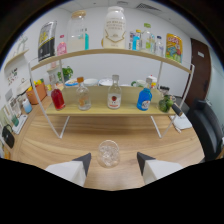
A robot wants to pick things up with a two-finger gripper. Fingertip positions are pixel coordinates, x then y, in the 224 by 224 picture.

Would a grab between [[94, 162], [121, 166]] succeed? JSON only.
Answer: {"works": false, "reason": "slips"}

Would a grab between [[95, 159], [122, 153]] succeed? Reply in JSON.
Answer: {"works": true}

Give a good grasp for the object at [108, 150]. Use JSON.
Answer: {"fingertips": [[95, 155], [122, 155]]}

